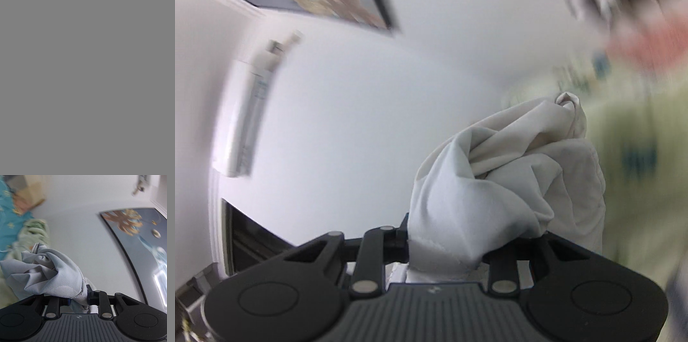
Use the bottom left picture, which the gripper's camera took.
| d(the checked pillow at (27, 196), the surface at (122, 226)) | 991 millimeters. |
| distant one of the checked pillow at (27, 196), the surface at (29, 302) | The checked pillow at (27, 196). |
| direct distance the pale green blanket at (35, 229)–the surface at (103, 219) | 715 millimeters. |
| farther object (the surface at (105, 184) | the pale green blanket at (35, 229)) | The surface at (105, 184). |
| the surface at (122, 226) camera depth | 896 millimeters. |
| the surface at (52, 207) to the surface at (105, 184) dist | 801 millimeters. |
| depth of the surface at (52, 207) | 1116 millimeters. |
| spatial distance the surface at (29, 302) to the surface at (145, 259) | 840 millimeters. |
